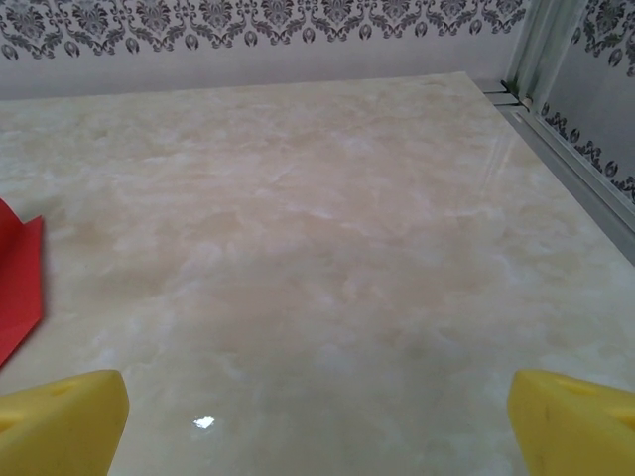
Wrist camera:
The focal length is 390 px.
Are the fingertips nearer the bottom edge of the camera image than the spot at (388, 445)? No.
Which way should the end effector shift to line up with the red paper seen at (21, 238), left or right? Left for the red paper seen at (21, 238).
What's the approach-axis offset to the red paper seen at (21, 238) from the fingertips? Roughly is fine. About 6 inches along the axis.
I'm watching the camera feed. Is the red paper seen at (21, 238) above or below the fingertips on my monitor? The red paper seen at (21, 238) appears above the fingertips in the photo.
